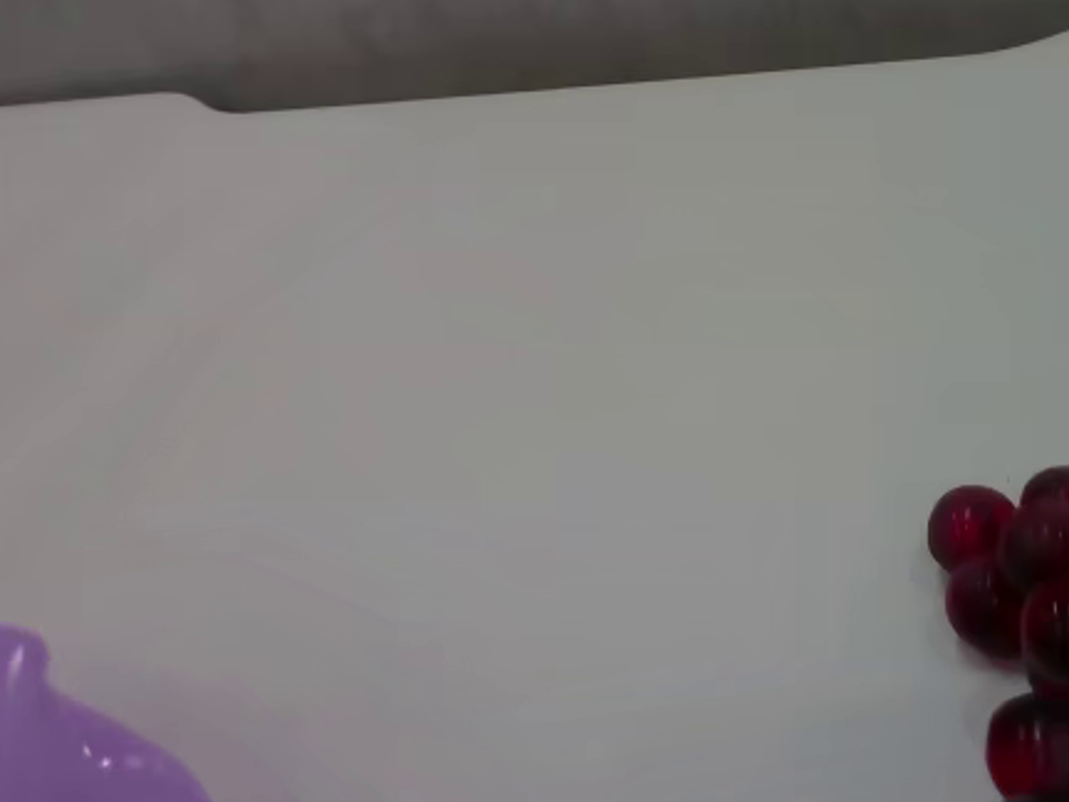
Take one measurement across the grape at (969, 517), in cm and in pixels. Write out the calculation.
Physical size ≈ 1.9 cm
Edges: (943, 567), (985, 489)
Apparent size = √((985 - 943)² + (567 - 489)²) = 89 px
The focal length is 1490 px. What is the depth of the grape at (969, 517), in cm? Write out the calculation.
Distance = focal length × physical size / apparent size = 1490 × 1.9 / 89 = 31.8 cm
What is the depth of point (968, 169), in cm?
45.3
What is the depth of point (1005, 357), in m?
0.38
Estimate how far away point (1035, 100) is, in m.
0.48
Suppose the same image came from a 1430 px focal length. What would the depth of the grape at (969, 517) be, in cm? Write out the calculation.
Distance = focal length × physical size / apparent size = 1430 × 1.9 / 89 = 30.5 cm
